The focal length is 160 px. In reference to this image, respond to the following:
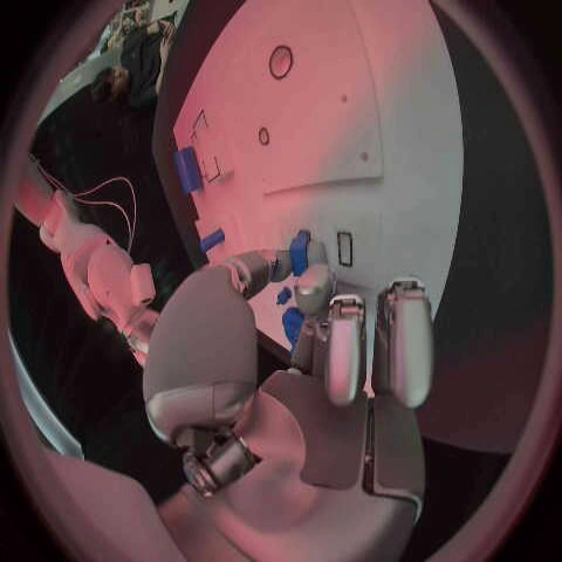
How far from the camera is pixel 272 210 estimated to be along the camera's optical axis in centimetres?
15.3

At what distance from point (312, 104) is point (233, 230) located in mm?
164

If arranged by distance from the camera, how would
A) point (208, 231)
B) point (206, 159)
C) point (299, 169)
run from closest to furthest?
point (299, 169) → point (206, 159) → point (208, 231)

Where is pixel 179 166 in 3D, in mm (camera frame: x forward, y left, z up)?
(188, 160, 139)

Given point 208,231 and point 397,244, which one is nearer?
point 397,244

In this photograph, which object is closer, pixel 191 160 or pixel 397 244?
pixel 397 244

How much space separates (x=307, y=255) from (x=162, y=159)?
0.477m

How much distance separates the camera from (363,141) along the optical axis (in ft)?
0.248

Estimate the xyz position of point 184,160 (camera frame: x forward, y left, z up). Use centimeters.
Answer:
(18.4, 15.0, 14.4)

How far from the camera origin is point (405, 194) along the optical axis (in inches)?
3.06

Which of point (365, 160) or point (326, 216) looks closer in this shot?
point (365, 160)

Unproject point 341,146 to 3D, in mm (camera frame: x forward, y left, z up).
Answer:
(85, -37, 69)

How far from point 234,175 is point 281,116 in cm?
8.8

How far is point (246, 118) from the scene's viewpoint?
116mm

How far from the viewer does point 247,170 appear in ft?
0.483

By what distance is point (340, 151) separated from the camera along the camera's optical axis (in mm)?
87

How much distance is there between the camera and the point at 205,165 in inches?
6.56

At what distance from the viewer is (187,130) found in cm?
18.3

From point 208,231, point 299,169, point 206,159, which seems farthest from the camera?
point 208,231

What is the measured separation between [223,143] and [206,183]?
0.280 feet

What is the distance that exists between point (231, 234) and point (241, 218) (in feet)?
0.131

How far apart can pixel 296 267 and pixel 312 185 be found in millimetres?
55

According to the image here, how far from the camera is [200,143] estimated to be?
15.8 centimetres
